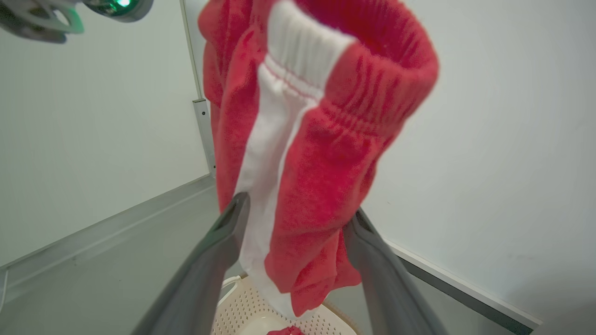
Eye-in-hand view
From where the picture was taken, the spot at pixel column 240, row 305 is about 433 mm away.
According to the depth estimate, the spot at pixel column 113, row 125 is 596 mm from the camera.
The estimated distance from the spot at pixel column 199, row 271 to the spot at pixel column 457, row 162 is 539 mm.
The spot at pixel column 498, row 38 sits 341 mm from the camera.
